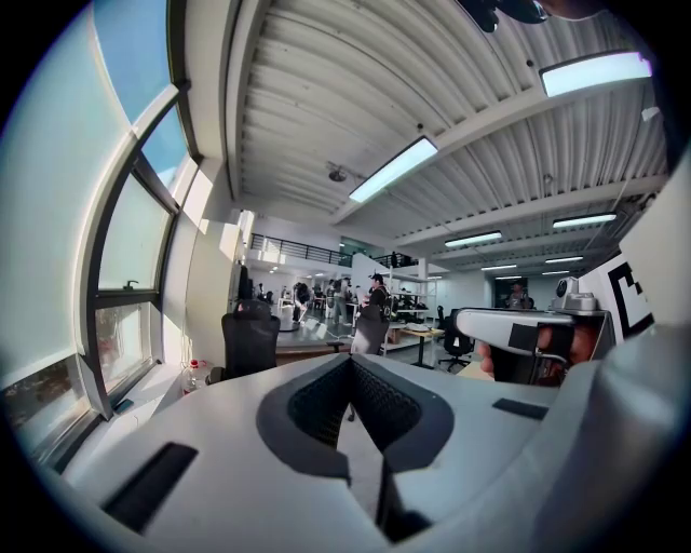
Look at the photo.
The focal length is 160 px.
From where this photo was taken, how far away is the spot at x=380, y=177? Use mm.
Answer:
approximately 1509 mm
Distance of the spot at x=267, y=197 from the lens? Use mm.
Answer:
approximately 2496 mm
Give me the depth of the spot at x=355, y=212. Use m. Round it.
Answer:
approximately 2.89 m
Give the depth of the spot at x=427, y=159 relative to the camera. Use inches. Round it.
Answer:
approximately 46 in
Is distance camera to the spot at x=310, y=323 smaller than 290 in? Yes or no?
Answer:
yes
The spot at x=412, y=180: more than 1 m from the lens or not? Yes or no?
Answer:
yes
